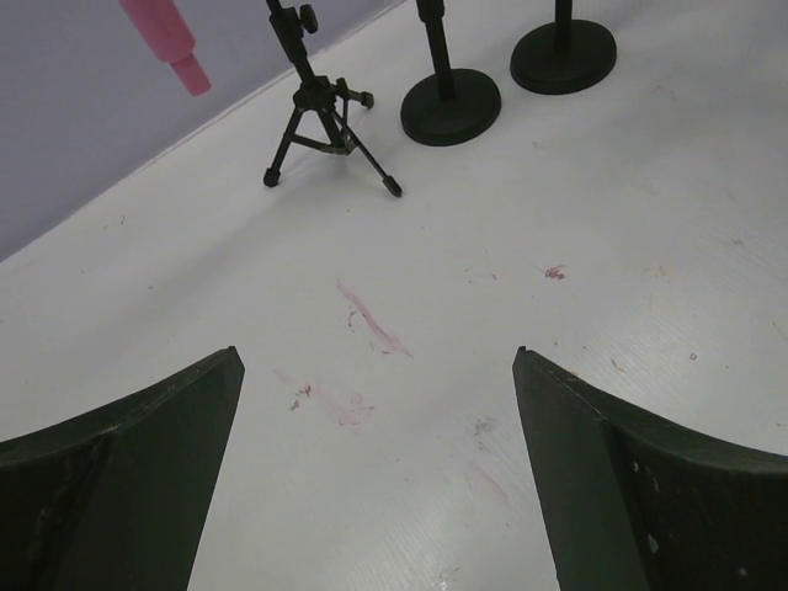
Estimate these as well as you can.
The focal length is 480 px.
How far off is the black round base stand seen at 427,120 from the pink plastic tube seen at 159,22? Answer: 26.8 centimetres
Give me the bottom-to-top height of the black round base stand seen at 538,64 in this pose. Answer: 1.8 centimetres
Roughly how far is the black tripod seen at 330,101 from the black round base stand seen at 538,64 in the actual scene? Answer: 22.9 centimetres
